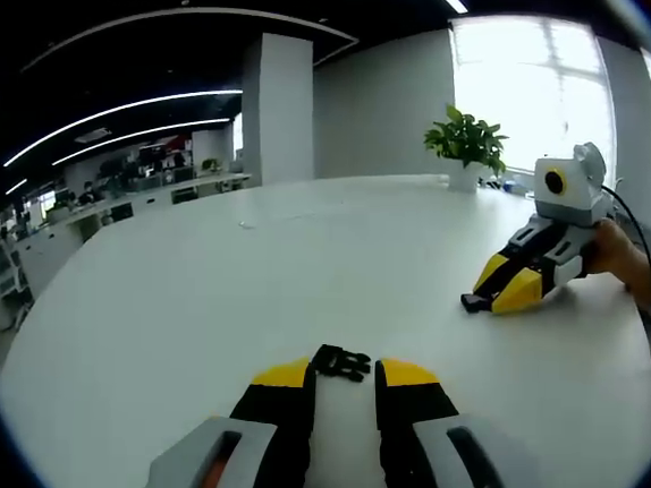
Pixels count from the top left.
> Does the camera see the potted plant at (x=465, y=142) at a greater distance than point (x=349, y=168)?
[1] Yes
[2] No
[2]
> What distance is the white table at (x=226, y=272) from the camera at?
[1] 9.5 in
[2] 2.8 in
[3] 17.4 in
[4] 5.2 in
[1]
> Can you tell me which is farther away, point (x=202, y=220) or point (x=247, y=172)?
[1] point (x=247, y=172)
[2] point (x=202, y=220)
[1]
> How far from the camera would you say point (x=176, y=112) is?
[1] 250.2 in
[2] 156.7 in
[2]
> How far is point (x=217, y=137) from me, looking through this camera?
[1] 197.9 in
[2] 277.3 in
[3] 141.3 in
[1]
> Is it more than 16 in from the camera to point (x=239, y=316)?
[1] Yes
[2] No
[2]
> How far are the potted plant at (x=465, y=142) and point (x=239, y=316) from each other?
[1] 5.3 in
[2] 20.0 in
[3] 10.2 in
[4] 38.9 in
[4]
